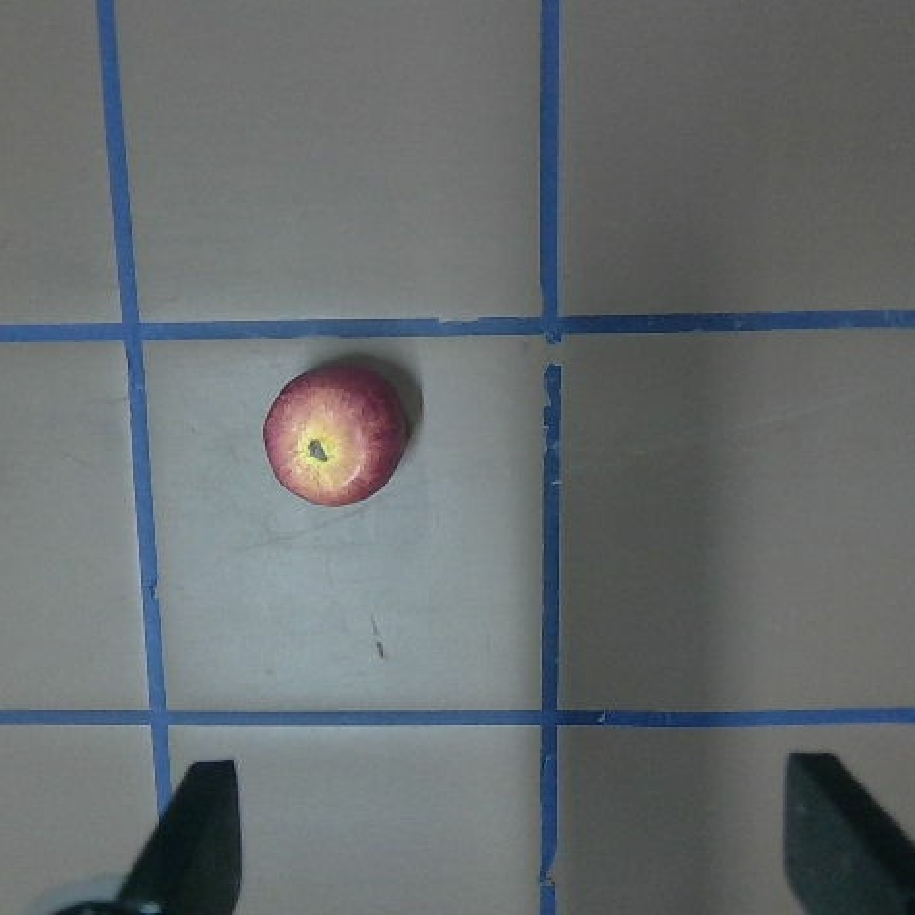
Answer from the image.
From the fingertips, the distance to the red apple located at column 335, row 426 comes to 31.2 centimeters.
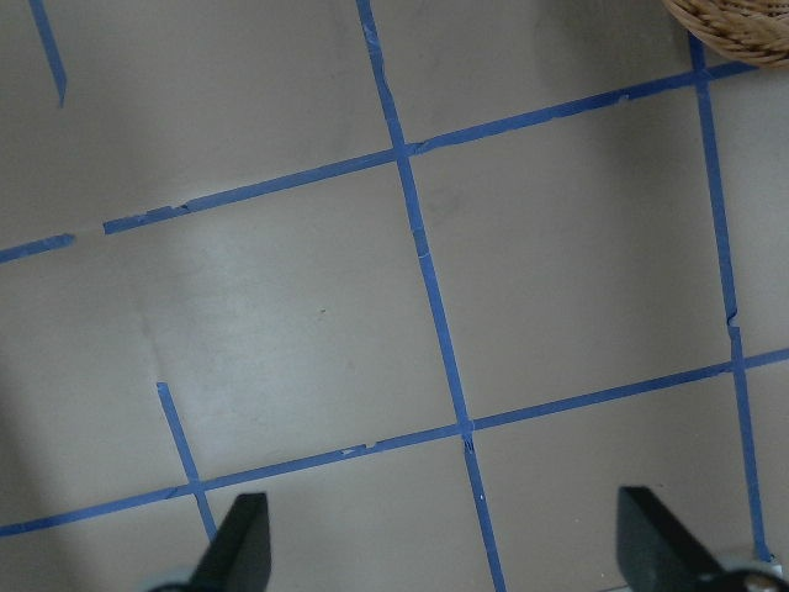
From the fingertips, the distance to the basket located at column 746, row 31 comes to 39.5 centimeters.
